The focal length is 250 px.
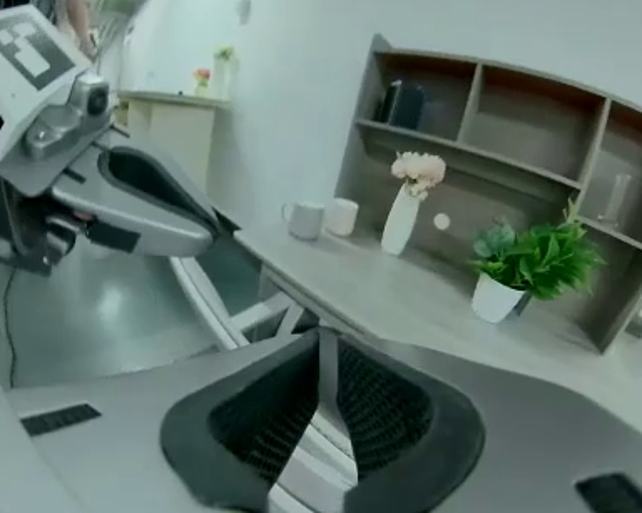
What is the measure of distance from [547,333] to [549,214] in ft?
0.99

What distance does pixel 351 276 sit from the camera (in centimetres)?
56.9

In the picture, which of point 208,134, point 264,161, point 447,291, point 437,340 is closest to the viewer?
point 437,340

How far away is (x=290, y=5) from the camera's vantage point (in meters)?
0.81

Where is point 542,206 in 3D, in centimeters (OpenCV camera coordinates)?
(58.2, -11.1, 51.8)

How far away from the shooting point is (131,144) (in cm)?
14.8

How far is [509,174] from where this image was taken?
54.1 cm

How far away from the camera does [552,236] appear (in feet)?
1.13

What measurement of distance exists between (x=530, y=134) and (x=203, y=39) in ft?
6.59

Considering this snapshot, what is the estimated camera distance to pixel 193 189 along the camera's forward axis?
0.18 m

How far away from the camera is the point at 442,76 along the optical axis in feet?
1.86

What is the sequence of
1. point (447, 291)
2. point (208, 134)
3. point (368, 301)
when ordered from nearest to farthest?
point (368, 301), point (447, 291), point (208, 134)

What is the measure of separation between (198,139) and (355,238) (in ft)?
2.80

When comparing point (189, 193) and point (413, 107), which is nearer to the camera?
point (189, 193)

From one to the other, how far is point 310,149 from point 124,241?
96.1 centimetres

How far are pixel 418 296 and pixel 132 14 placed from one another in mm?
4981

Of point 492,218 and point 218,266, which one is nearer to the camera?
point 492,218

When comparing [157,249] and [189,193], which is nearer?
[157,249]

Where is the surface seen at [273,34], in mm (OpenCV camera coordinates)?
(-245, -1055, 919)

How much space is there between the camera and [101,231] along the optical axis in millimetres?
110

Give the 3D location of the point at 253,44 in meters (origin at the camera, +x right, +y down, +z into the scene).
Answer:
(-0.373, -1.094, 1.015)

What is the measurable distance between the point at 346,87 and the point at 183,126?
0.72 meters

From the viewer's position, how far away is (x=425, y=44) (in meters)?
0.57
